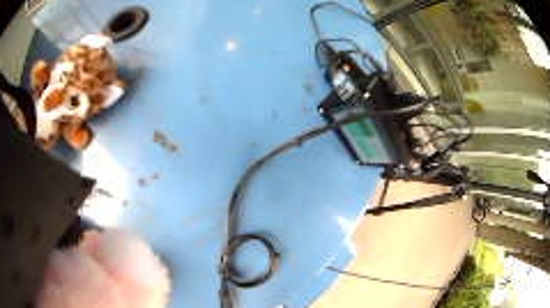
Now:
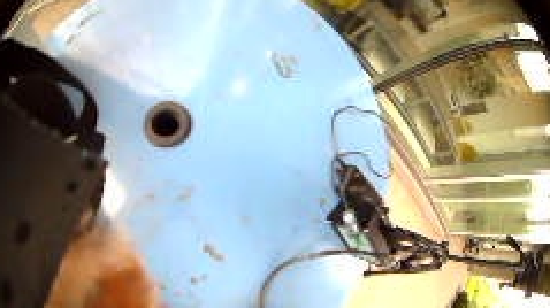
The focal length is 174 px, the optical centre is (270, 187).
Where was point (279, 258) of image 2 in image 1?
[257, 152]
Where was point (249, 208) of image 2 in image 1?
[211, 87]
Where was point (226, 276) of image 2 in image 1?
[186, 177]
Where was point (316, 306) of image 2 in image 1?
[315, 231]
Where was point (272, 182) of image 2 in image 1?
[239, 61]
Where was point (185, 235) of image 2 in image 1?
[135, 124]
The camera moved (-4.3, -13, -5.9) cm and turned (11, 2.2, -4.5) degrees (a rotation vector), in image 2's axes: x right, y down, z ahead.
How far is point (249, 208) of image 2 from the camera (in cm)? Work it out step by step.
In image 1: (211, 87)
Lens distortion: too large to triangulate
Depth by eye ≈ 28.0 cm
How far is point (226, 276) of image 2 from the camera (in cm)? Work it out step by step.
In image 1: (186, 177)
Lens distortion: too large to triangulate
Depth by eye ≈ 26.2 cm
